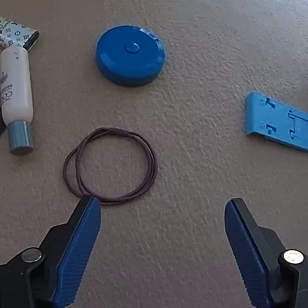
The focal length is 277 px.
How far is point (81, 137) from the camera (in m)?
0.166
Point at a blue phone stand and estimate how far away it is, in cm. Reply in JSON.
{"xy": [284, 123], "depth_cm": 20.4}
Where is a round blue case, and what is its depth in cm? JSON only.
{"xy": [130, 55], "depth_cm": 18.5}
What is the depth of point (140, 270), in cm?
14.2
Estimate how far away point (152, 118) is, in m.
0.184
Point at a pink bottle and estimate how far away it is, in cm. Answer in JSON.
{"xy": [17, 96], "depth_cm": 14.7}
